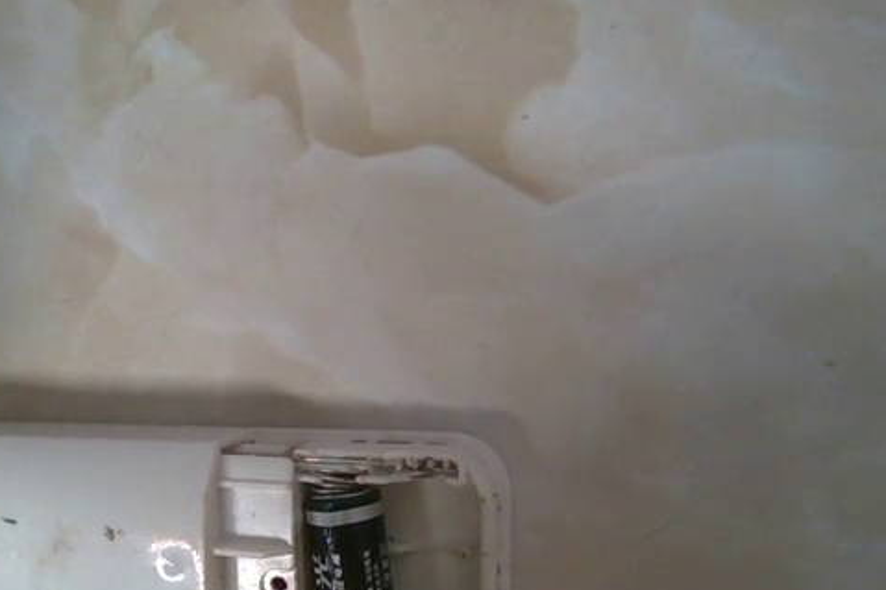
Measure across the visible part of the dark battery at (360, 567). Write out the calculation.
Physical size ≈ 1.0 cm
Edge pixels: (312, 574), (389, 564)
Size in pixels = √((389 - 312)² + (574 - 564)²) = 78 px
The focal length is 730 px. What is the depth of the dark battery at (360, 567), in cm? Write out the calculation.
Distance from the camera = focal length × physical size / size in pixels = 730 × 1.0 / 78 = 9.4 cm
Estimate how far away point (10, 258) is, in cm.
11.5
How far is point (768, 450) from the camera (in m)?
0.09
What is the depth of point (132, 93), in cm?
10.7
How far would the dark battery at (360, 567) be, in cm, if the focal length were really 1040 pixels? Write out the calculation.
Distance from the camera = focal length × physical size / size in pixels = 1040 × 1.0 / 78 = 13.3 cm
